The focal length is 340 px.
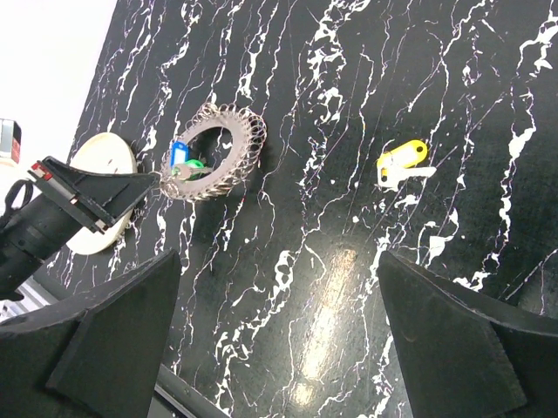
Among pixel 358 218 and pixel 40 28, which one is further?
pixel 40 28

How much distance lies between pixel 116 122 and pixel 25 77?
210 millimetres

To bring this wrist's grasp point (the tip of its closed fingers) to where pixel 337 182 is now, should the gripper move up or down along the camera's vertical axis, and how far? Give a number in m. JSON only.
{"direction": "up", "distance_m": 0.052}

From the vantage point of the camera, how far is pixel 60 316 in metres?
0.076

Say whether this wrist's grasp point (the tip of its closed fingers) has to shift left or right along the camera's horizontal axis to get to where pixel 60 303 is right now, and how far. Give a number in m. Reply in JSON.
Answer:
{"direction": "left", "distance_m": 0.056}

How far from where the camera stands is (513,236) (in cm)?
27.7

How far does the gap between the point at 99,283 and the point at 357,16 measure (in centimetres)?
53.5

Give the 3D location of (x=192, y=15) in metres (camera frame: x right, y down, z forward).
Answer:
(-0.143, -0.314, 0.537)

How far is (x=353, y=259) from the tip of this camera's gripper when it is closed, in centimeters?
20.8

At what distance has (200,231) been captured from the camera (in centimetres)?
45.4

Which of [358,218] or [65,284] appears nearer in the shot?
[358,218]

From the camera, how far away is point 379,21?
0.369 metres

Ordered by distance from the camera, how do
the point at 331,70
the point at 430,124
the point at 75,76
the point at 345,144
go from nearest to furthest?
the point at 430,124 < the point at 345,144 < the point at 331,70 < the point at 75,76

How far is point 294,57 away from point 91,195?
0.290 m

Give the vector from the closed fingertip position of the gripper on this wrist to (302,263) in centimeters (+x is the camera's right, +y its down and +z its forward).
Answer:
(2.3, 3.6, 22.1)

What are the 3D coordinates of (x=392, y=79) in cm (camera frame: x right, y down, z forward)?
(11.4, -13.8, 35.1)

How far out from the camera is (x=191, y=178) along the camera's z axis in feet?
1.450

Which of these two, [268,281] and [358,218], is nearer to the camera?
[358,218]

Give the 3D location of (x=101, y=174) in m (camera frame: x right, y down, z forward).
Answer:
(-0.206, -0.044, 0.387)

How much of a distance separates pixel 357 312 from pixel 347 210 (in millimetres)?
102

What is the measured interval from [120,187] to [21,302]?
46.9 centimetres

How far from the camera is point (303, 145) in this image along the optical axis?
39.3cm

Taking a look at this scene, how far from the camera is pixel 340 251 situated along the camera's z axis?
35.1 centimetres

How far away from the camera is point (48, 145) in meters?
0.683

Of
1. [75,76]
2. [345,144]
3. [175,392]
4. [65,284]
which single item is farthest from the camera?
[75,76]

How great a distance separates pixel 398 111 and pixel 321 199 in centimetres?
11.9

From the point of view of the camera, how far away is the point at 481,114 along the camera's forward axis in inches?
11.94
